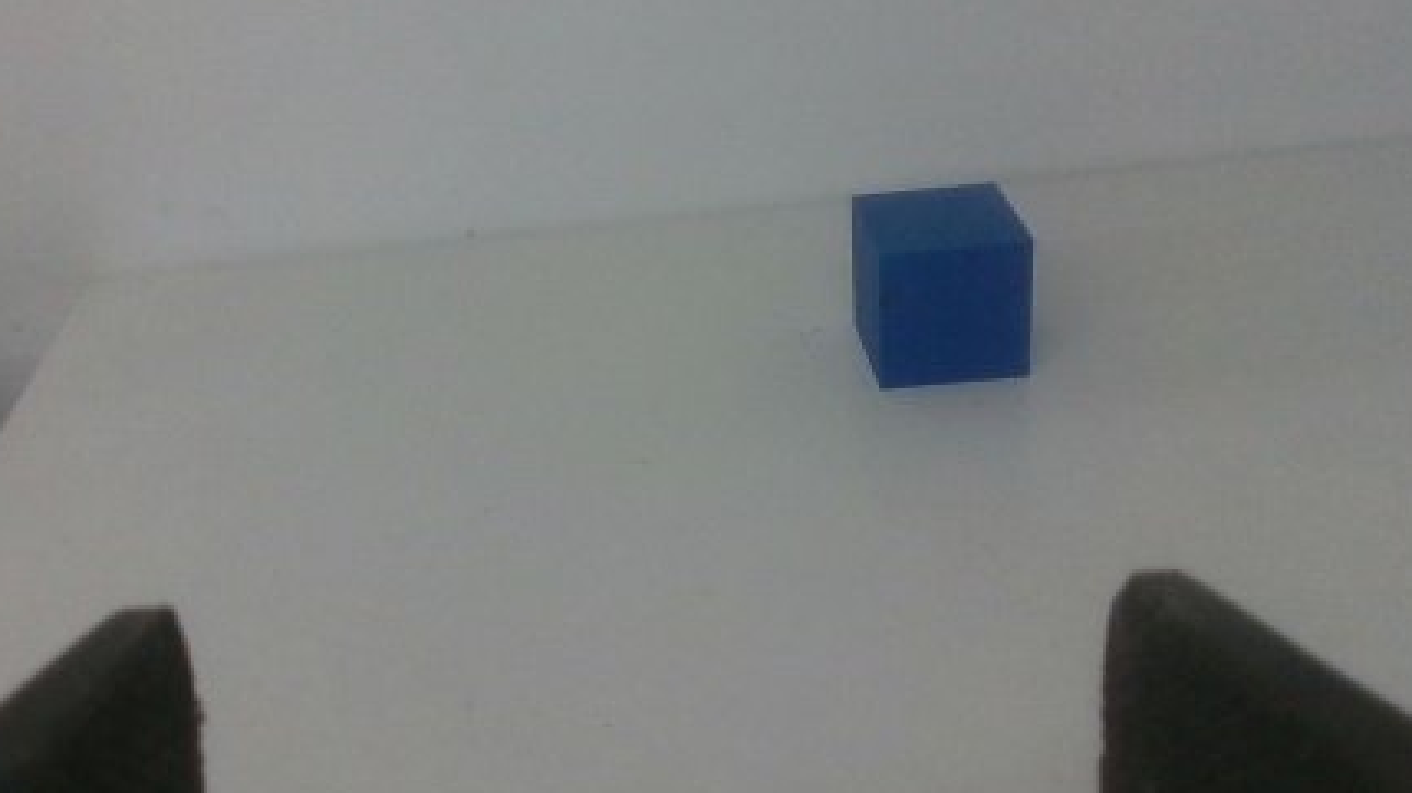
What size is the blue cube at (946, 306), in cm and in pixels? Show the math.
Real span ~ 6.9 cm
Edges: (938, 187), (951, 381)
Span in pixels = sqrt((951 - 938)**2 + (381 - 187)**2) = 194 px
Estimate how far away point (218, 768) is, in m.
0.36
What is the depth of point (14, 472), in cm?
50.3
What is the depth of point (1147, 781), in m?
0.11
